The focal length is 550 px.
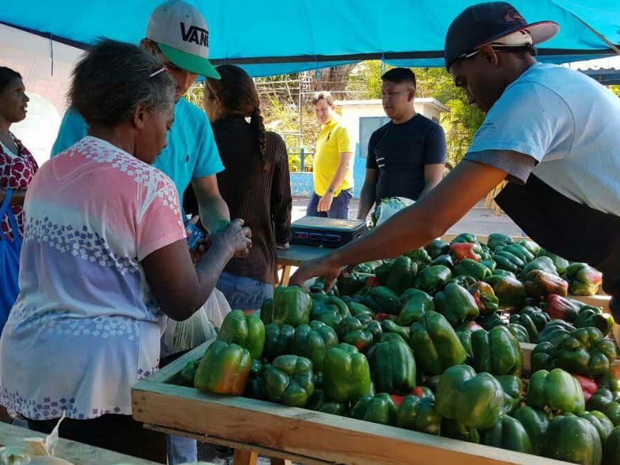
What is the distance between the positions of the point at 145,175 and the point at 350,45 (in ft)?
16.7

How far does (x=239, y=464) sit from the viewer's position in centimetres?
212

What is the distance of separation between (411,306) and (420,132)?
294cm

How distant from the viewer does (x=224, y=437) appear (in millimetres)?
1543

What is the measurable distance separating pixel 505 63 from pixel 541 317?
1.07 meters

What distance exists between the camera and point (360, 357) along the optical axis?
1.62 m

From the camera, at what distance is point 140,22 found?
5.97 m

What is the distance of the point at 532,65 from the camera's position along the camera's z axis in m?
2.03

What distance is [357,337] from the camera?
6.15 feet

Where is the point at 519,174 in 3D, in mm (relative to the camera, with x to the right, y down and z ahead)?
(674, -186, 1740)

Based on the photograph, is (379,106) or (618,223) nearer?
(618,223)

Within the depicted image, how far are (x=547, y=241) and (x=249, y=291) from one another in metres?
2.13

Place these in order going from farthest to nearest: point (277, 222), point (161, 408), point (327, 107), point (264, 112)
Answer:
point (264, 112), point (327, 107), point (277, 222), point (161, 408)

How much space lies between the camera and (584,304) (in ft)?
8.05

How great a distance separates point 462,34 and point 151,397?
1.61m

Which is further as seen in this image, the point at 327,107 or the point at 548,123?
the point at 327,107

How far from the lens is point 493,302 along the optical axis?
7.71 ft

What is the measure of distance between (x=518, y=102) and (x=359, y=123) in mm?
16138

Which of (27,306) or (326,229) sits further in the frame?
(326,229)

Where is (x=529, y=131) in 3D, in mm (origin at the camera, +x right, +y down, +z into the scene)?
(698, -322, 1724)

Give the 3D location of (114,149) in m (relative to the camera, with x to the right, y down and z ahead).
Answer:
(-0.57, -0.24, 1.62)

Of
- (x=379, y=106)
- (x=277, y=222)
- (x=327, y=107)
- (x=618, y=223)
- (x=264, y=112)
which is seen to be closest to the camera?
(x=618, y=223)

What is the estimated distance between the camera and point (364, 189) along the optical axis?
17.7 ft
